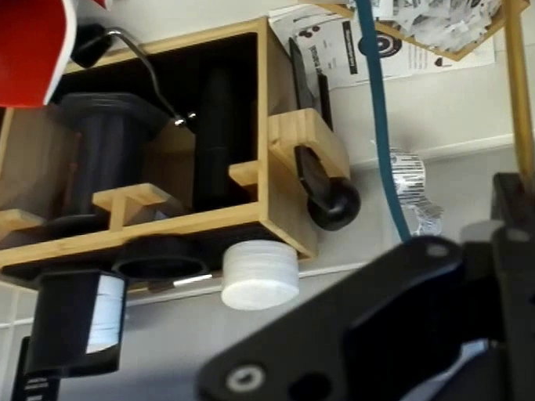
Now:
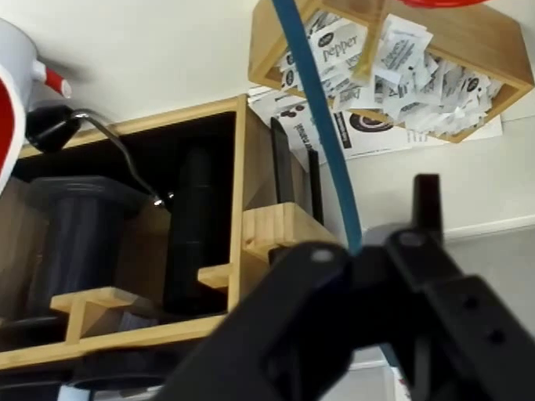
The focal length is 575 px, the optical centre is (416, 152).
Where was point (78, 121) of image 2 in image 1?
[111, 38]
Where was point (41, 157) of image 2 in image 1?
[73, 74]
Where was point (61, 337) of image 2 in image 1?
[105, 226]
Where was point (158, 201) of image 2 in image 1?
[179, 120]
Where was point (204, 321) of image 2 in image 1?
[235, 208]
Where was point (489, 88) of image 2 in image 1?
[490, 4]
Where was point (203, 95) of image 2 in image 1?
[226, 16]
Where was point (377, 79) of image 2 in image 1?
out of view
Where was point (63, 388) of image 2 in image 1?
[103, 276]
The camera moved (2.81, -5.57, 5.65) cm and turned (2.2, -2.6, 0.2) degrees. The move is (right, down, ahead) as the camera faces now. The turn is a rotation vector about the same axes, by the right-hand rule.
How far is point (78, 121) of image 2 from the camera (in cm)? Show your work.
In image 1: (111, 38)
Lens distortion: small
With the camera's turn undone = (111, 38) rotated by (-2.2, 2.6, -0.2) degrees = (145, 64)
Disparity in x = 145 - 78 = 67 px
Pixels from centre = 145 - 416 = -271 px
Depth = (focal length * move right - pixels from centre * move ahead) / disparity = (575 * 2.81 - (-271) * 5.65) / 67 = (1615.75 - (-1531.15)) / 67 = 3146.9 / 67 = 47.0 cm
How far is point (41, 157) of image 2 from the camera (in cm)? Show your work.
In image 1: (73, 74)
Lens distortion: small
With the camera's turn undone = (73, 74) rotated by (-2.2, 2.6, -0.2) degrees = (109, 99)
Disparity in x = 109 - 41 = 68 px
Pixels from centre = 109 - 416 = -307 px
Depth = (focal length * move right - pixels from centre * move ahead) / disparity = (575 * 2.81 - (-307) * 5.65) / 68 = (1615.75 - (-1734.55)) / 68 = 3350.3 / 68 = 49.3 cm
